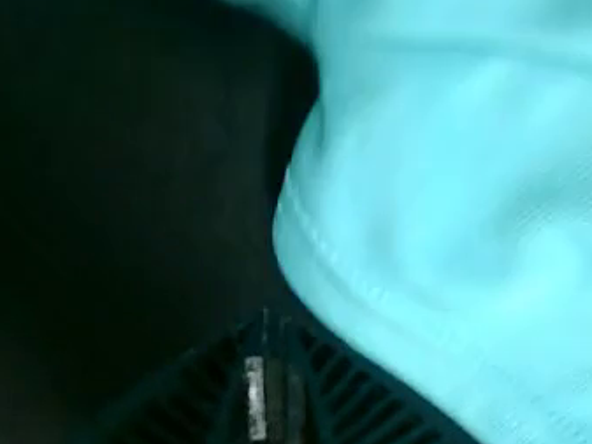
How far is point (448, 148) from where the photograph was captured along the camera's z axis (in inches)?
6.33

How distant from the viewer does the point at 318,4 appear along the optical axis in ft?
0.49

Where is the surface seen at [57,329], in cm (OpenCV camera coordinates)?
(-5.6, 2.5, 19.0)

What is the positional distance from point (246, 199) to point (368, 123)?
0.03 meters

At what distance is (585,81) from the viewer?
0.15 meters

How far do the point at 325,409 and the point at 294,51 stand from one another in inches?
3.01

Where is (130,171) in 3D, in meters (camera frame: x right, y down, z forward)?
(-0.035, -0.011, 0.169)

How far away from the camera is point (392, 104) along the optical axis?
0.515ft

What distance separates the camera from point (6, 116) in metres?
0.17

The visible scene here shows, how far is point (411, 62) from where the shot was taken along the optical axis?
153 mm

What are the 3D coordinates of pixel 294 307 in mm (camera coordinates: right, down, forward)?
(0, 20, 182)

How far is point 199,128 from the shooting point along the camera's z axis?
16.3cm

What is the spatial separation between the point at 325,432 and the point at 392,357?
0.09m

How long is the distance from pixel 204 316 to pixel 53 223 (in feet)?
0.13

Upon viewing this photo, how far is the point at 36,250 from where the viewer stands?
0.590ft

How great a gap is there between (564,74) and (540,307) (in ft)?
0.18

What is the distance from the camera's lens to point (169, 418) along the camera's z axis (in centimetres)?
10.5

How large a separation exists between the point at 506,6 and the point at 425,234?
1.98 inches
